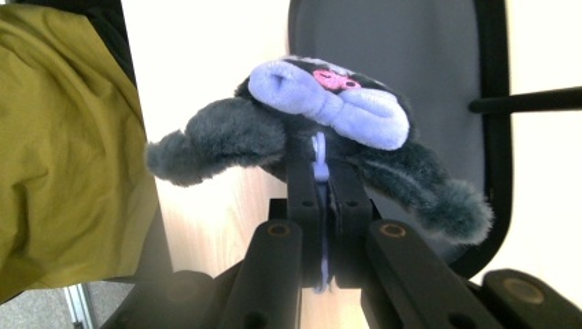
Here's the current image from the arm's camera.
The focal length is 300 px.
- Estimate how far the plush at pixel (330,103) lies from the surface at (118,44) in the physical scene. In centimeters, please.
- about 36.7 cm
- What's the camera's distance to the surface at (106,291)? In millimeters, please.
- about 1344 mm
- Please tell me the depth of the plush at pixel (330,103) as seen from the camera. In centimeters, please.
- about 9.5 cm
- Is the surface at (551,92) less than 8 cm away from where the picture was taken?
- no
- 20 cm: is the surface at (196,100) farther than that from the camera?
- yes
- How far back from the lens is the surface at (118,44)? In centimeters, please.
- about 35.9 cm
